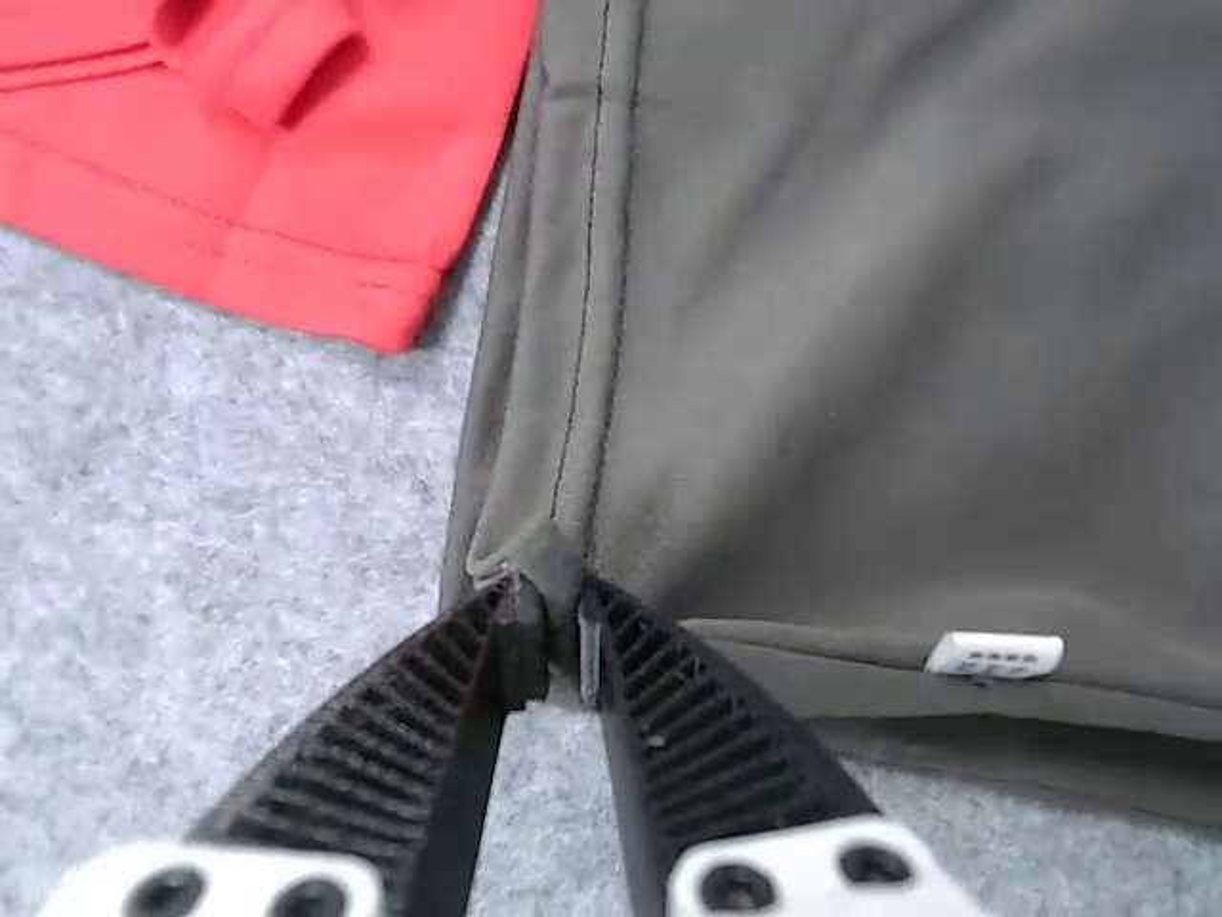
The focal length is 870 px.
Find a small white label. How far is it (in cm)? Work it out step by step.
Pixel: (995, 658)
Endpoints: (931, 653), (1062, 658)
Apparent size = √((1062 - 931)² + (658 - 653)²) = 131 px
Physical size ≈ 2.2 cm
Distance from the camera = focal length · physical size / apparent size = 870 · 2.2 / 131 = 14.6 cm
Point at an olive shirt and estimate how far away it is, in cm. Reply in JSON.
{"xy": [860, 344], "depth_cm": 15.3}
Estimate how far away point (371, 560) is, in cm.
17.2
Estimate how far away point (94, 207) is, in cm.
17.5
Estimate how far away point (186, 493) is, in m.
0.176
